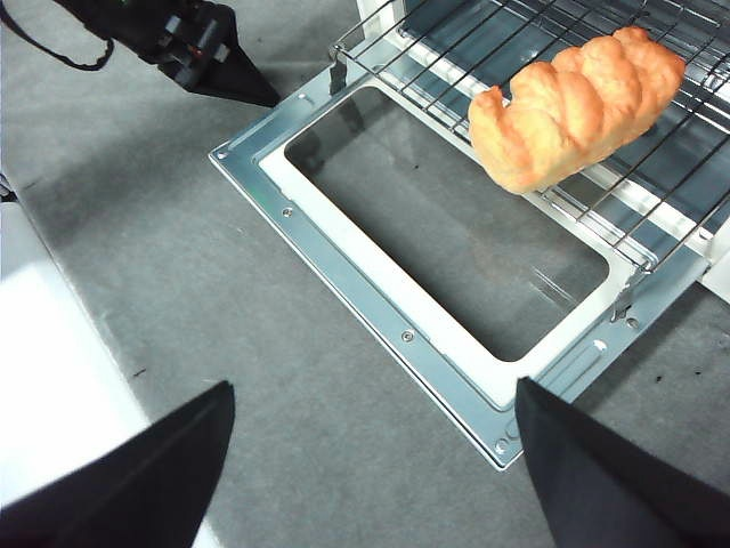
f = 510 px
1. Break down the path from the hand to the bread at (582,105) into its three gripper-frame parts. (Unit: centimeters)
9.9 cm right; 5.7 cm up; 15.5 cm forward.
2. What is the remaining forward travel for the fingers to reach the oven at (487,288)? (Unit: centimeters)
Approx. 21.4 cm.
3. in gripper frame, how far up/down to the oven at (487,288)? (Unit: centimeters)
6.3 cm down.
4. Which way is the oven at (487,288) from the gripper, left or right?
Right.
